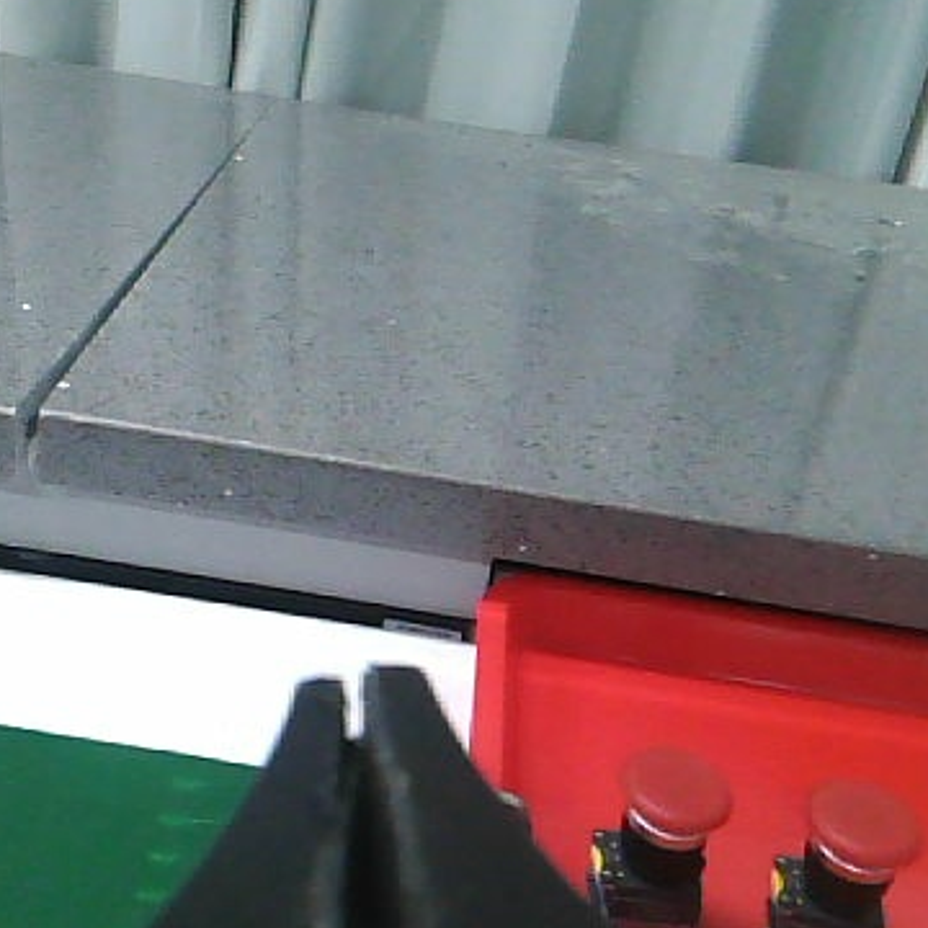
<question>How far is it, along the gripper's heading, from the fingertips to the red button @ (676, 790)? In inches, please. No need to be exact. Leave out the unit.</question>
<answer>10</answer>
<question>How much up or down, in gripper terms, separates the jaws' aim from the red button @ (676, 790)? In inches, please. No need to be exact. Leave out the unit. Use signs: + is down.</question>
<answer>+8</answer>
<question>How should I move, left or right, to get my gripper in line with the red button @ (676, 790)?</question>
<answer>right</answer>
